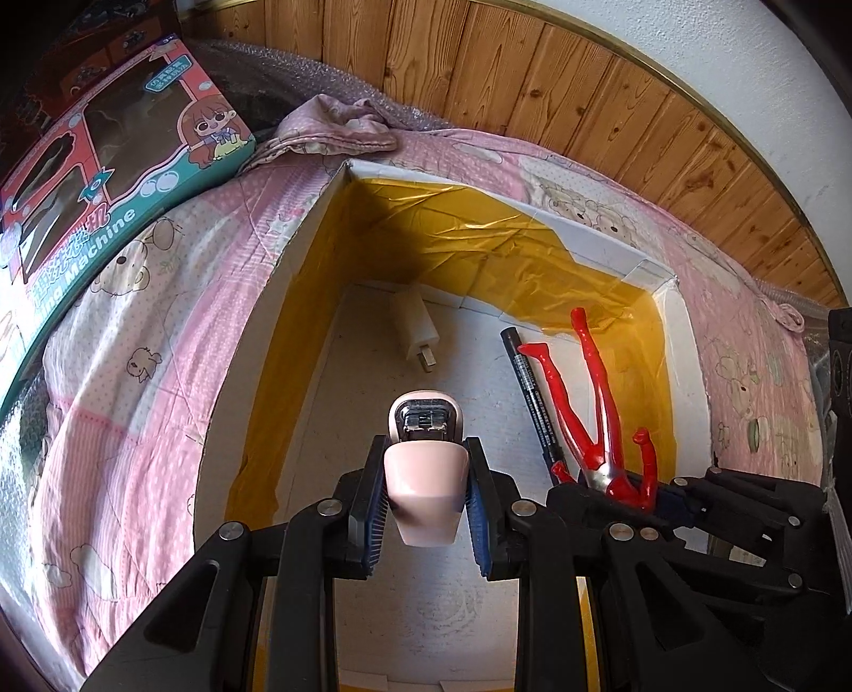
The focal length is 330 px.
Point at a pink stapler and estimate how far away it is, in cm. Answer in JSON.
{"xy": [424, 457], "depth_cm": 8.9}
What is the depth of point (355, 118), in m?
0.334
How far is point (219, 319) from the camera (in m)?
0.234
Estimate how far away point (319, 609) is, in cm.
4.7
